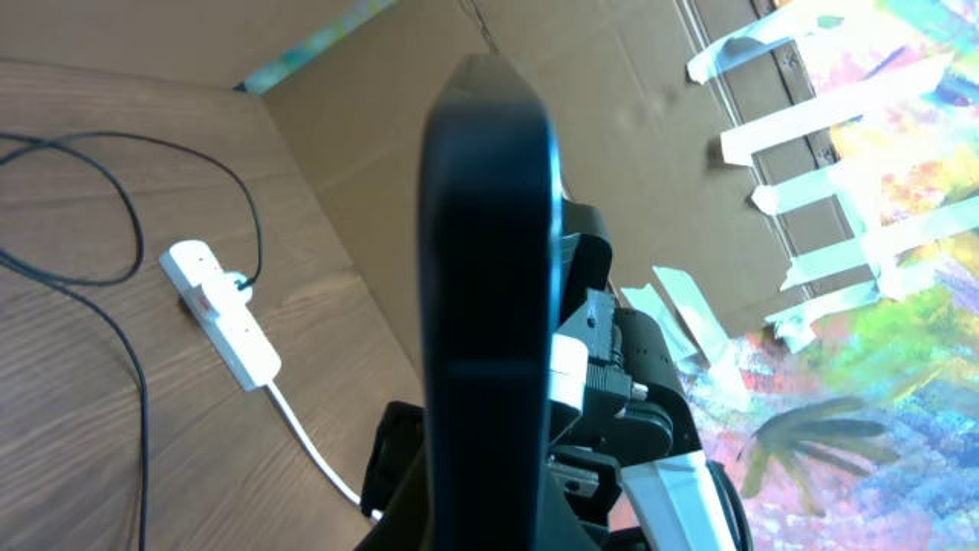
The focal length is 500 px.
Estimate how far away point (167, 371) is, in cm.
56.2
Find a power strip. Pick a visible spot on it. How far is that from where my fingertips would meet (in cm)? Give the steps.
Where the fingertips would meet: pixel (485, 452), depth ≈ 9.5 cm
Power strip: pixel (205, 283), depth ≈ 59.9 cm
Ahead = object depth - fingertip depth = 59.9 - 9.5 = 50.4 cm
Right of the fingertips ≈ -34.5 cm
Down from the fingertips ≈ -2.5 cm
Straight-line distance = √(ahead² + right² + down²) = √(50.4² + (-34.5)² + (-2.5)²) = 61.1 cm
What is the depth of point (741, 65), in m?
0.804
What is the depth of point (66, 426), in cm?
45.3
